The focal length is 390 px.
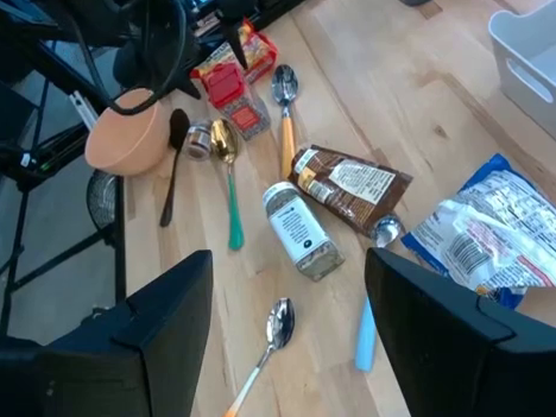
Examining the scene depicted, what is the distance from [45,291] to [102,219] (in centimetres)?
106.0

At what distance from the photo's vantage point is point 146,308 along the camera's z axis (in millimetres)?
70

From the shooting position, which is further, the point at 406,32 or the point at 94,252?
the point at 94,252

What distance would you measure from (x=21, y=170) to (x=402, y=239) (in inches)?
30.00

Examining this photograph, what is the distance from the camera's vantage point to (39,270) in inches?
84.73

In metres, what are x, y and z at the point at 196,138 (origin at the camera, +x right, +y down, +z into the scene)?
(-0.117, -0.100, 0.548)

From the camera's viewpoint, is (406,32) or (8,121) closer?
(406,32)

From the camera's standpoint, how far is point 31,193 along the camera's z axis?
2.631 m

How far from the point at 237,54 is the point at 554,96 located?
0.321m

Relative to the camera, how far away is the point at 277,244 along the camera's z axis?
450mm

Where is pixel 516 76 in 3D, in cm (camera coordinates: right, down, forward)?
(21.5, -11.9, 35.4)

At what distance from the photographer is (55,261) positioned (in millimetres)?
2118

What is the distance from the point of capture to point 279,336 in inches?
15.20

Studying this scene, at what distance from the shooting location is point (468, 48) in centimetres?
45.0

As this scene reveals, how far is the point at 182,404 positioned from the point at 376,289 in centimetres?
5.3

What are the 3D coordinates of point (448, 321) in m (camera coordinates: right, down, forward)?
(0.030, 0.020, 0.070)

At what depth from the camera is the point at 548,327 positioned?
0.065m

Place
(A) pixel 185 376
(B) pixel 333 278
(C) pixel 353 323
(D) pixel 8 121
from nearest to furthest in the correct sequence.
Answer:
(A) pixel 185 376
(C) pixel 353 323
(B) pixel 333 278
(D) pixel 8 121

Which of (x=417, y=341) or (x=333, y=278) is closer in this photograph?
(x=417, y=341)

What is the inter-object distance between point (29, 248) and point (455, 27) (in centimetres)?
259.4

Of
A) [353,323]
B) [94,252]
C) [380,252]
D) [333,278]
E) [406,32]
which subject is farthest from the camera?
[94,252]

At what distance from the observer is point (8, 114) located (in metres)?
3.003

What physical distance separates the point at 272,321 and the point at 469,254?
7.64 inches
